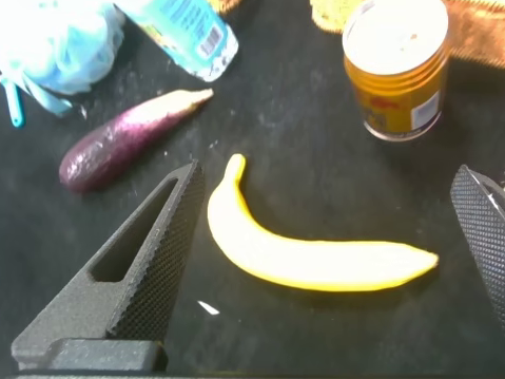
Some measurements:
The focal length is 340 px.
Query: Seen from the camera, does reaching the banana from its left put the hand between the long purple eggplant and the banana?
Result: yes
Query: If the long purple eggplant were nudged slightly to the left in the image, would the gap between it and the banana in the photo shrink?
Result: no
